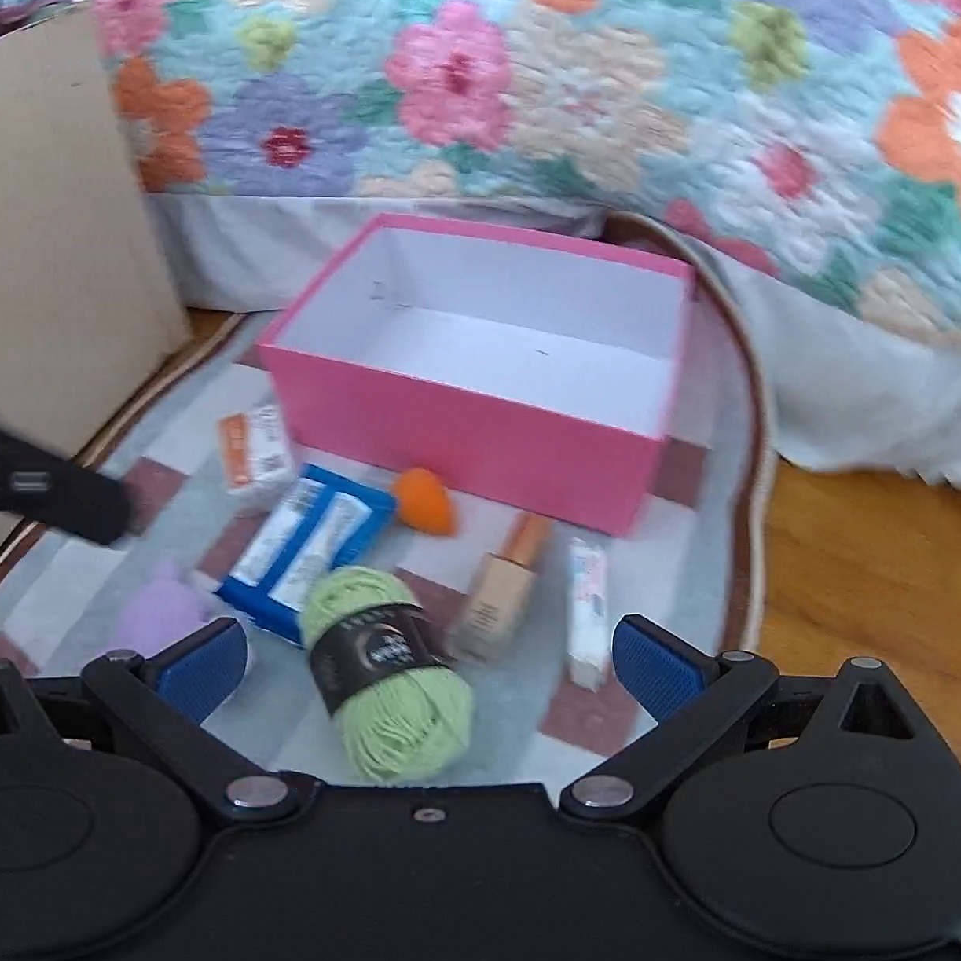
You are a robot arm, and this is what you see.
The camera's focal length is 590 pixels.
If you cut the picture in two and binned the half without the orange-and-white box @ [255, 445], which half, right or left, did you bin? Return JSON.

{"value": "right"}

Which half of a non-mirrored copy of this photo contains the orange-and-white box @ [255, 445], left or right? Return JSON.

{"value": "left"}

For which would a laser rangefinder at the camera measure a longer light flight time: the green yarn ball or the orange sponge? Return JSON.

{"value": "the orange sponge"}

